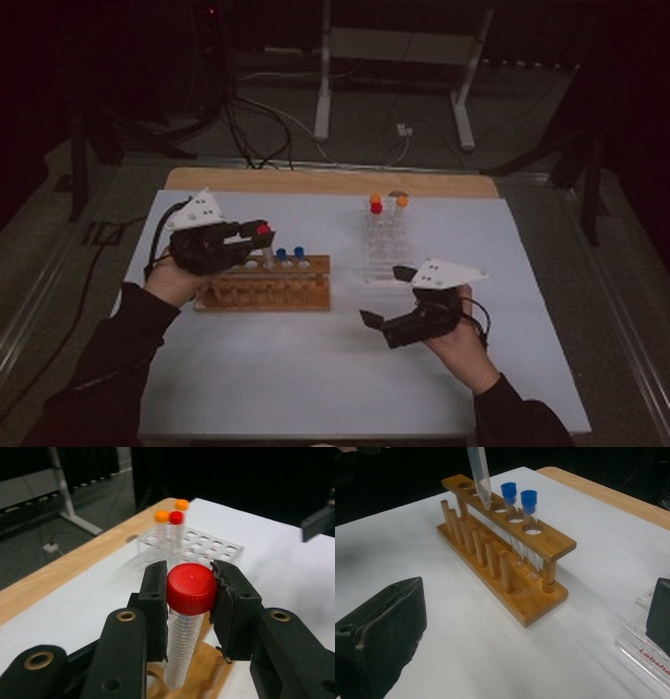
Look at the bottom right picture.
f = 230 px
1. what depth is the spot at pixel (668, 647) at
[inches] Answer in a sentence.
The spot at pixel (668, 647) sits 2.9in from the camera.
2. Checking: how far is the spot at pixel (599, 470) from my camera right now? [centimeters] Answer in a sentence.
Seen from the camera, the spot at pixel (599, 470) lies at a depth of 141.9cm.
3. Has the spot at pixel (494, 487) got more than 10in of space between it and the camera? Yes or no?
yes
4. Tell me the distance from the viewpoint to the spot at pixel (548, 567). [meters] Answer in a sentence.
In camera coordinates, the spot at pixel (548, 567) has a depth of 0.237m.
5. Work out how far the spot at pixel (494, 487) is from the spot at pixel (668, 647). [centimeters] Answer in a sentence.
The vector from the spot at pixel (494, 487) to the spot at pixel (668, 647) has a length of 50.0cm.
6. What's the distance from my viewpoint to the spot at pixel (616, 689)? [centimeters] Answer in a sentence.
The distance between the lens and the spot at pixel (616, 689) is 19.9cm.
